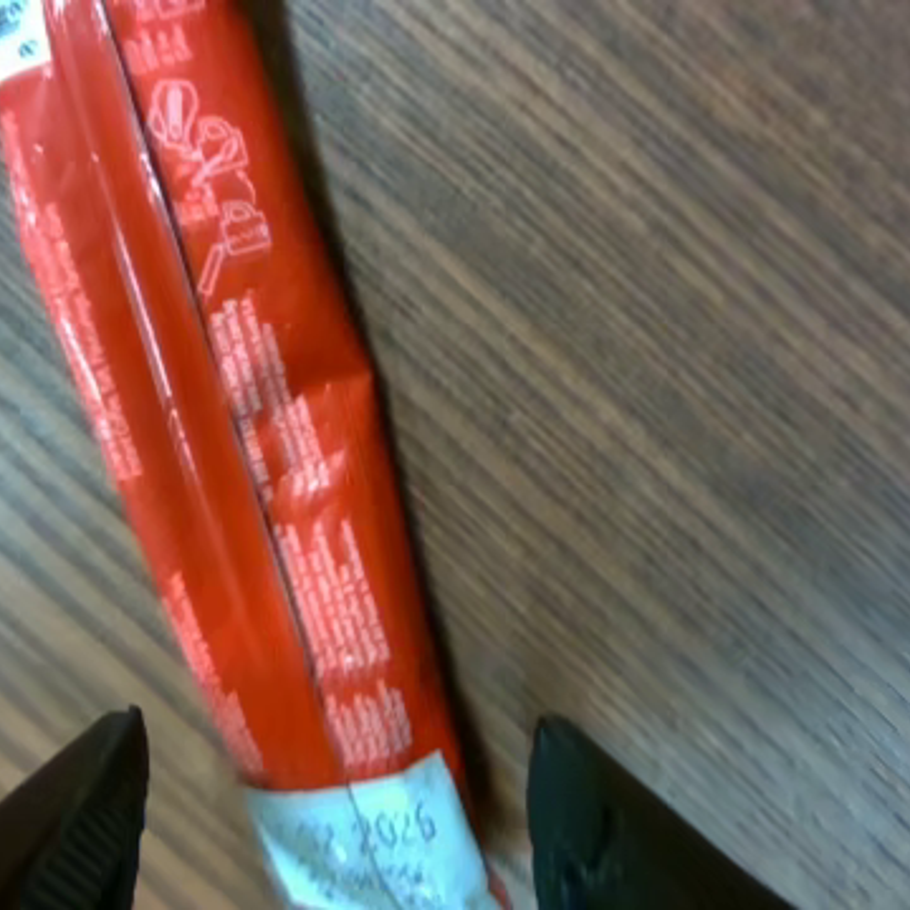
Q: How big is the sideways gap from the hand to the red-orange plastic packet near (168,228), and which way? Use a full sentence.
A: The off-center distance of the red-orange plastic packet near (168,228) from the gripper centerline is 0.018 m left.
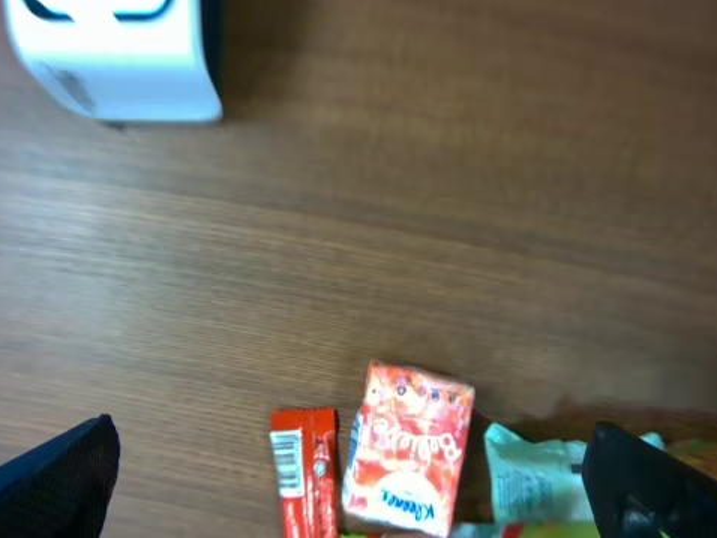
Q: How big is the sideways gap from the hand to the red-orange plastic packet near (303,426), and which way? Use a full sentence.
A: The off-center distance of the red-orange plastic packet near (303,426) from the gripper centerline is 0.026 m left.
